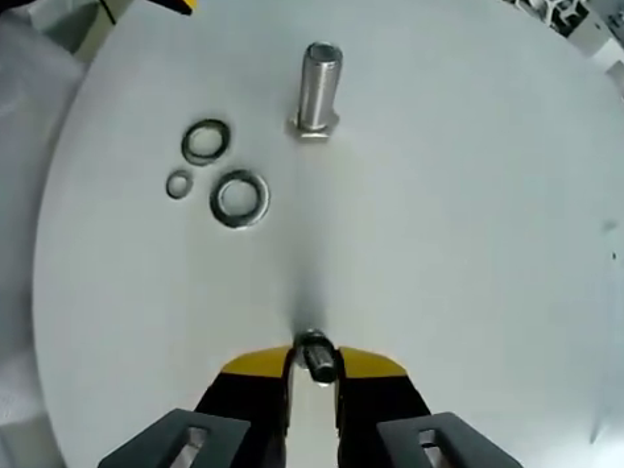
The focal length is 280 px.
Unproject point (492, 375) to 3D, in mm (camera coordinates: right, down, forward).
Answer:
(128, 100, 149)

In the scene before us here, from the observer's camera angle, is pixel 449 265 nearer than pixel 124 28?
Yes

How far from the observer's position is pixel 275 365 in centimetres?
8.6

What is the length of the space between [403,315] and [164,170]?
0.574 ft

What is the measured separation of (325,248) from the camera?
15.9 cm

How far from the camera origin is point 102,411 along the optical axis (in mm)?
120

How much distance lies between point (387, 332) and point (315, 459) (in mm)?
92

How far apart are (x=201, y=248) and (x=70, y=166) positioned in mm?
143

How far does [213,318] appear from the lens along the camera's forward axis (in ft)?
0.475

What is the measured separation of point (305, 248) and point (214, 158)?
0.265 ft

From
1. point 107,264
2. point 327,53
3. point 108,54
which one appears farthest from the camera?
point 108,54

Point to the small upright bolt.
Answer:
[319, 361]

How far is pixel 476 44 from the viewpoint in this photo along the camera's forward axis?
22.7 cm

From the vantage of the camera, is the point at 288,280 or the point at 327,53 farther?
the point at 288,280

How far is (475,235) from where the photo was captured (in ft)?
0.558

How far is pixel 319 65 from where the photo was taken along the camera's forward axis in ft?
0.373

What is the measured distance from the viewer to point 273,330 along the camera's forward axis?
0.146 metres

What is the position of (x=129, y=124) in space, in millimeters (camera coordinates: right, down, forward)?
(-138, -83, 168)
